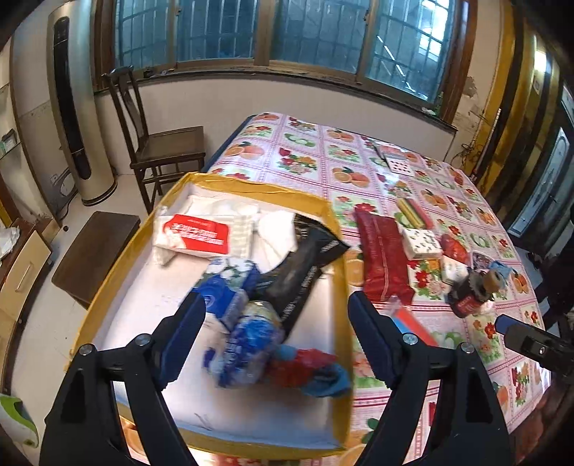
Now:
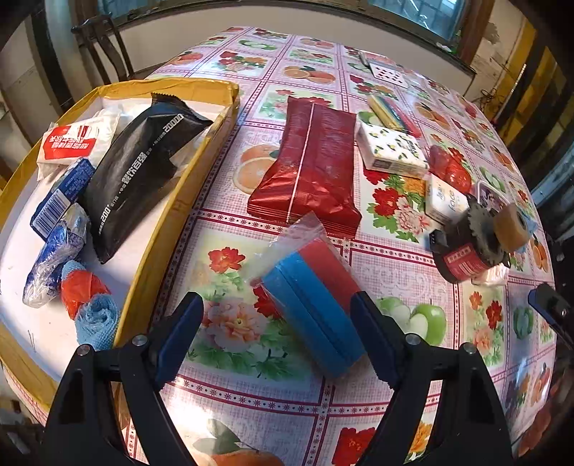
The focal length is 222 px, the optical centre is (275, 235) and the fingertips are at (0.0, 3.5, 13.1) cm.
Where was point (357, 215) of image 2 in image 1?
[413, 291]
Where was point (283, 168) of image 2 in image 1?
[377, 270]
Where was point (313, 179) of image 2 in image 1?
[391, 275]
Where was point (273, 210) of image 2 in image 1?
[375, 295]
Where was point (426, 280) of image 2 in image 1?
[449, 319]
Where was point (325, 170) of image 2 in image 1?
[394, 267]
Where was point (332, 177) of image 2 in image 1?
[398, 271]
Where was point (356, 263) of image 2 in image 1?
[415, 317]
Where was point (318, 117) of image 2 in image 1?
[380, 228]
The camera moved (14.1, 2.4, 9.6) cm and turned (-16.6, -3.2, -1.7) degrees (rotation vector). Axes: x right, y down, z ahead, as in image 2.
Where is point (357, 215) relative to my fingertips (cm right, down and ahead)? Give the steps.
Same point in image 1: (413, 291)
Lens distortion: too large to triangulate
Depth ≈ 15.9 cm
Right of the camera ≈ 6.2 cm
Down from the camera ≈ -1.4 cm
From the fingertips = (right, down, depth) - fingertips = (6.2, -1.4, 15.9) - (0.0, 3.5, 13.1) = (6.2, -4.9, 2.8) cm
Is that point where the fingertips would close? no
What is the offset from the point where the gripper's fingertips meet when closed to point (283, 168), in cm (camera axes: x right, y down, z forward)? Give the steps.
Same point in image 1: (377, 270)
Lens distortion: too large to triangulate
Depth ≈ 16.3 cm
Right of the camera ≈ 0.6 cm
Down from the camera ≈ -5.1 cm
From the fingertips = (right, down, depth) - fingertips = (0.6, -5.1, 16.3) - (0.0, 3.5, 13.1) = (0.6, -8.6, 3.2) cm
Is that point where the fingertips would close? no
